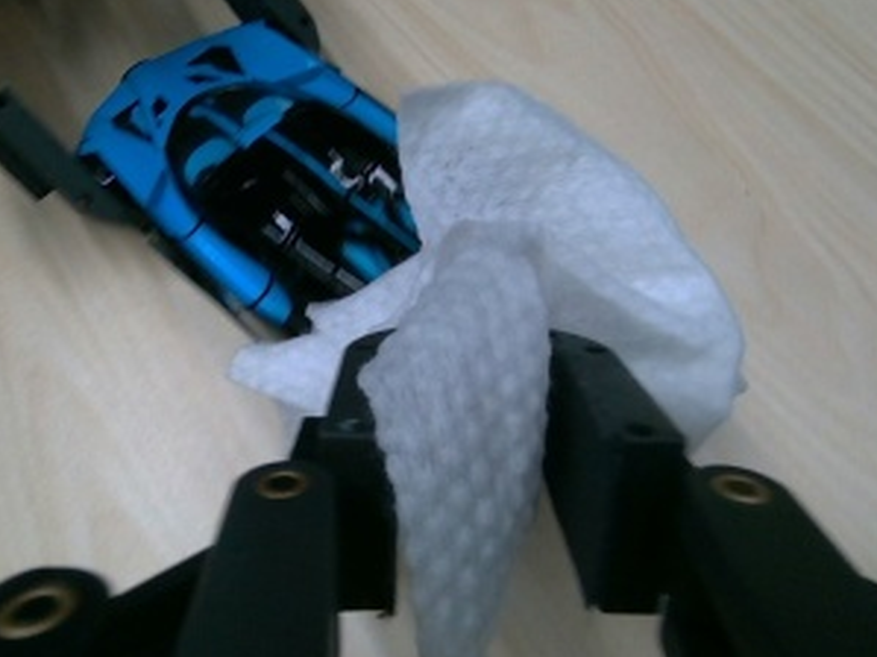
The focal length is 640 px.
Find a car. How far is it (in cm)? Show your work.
Location: (244, 145)
Opposite edges: (173, 258), (350, 82)
Span in pixels = √((350 - 173)² + (258 - 82)²) = 250 px
True span ≈ 6.3 cm
Depth = focal length × true span / span in pixels = 640 × 6.3 / 250 = 16.1 cm
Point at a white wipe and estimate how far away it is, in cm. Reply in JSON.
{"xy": [555, 253], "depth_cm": 9.6}
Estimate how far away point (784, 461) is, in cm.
14.5
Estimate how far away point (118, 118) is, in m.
0.17
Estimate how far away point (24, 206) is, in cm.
18.3
